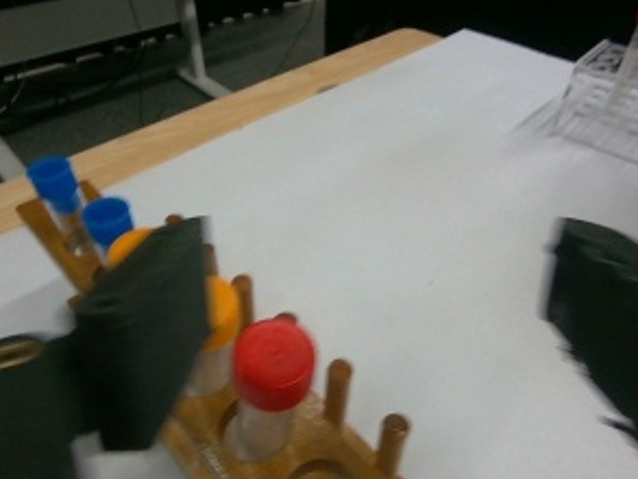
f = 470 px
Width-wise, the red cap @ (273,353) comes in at 0.8 inches.
